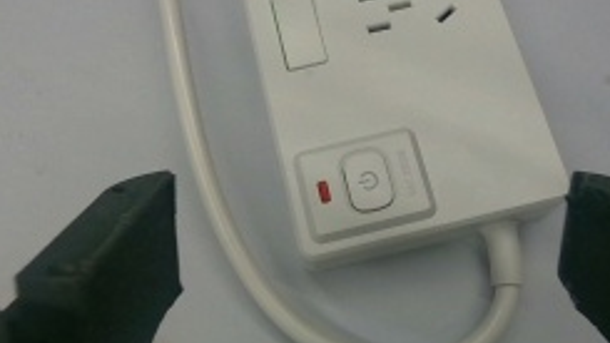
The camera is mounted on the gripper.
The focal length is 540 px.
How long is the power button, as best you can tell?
1.7 centimeters.
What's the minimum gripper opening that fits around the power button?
1.2 centimeters.
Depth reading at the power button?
16.2 centimeters.
